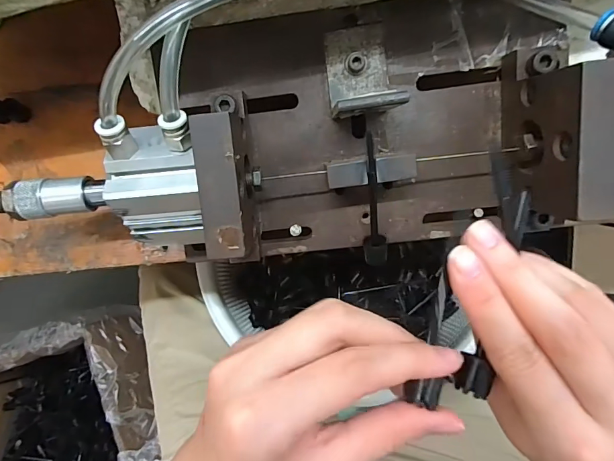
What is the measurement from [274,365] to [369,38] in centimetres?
19.1

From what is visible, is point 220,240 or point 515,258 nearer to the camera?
point 515,258

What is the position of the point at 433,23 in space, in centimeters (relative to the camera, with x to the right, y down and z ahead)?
(7.4, -12.2, 23.6)

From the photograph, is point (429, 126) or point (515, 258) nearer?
point (515, 258)

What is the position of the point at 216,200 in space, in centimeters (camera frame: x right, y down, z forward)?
(-4.4, -1.5, 18.7)

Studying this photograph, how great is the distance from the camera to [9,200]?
214 mm

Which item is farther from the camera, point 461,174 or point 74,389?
point 74,389

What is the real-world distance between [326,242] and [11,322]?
4.037 ft

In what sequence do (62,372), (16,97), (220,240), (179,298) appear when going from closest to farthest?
(220,240), (16,97), (179,298), (62,372)

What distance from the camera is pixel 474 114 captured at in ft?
0.815

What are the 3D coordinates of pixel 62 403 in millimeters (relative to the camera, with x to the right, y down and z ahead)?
(-460, 324, 698)

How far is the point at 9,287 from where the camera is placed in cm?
107.2

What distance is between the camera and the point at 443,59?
0.790 feet

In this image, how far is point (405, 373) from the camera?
0.146 metres

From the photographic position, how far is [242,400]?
13.8 cm

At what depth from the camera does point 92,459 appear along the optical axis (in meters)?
0.624

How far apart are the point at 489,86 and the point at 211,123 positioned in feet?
0.563

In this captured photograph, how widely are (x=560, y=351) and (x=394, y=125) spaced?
0.498ft

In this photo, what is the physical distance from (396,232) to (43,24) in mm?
321

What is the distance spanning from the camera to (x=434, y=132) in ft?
0.818

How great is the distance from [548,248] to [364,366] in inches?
33.58

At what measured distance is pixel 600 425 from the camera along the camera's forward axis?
15.0 centimetres

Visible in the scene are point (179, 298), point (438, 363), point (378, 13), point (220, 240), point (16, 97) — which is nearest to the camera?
point (438, 363)
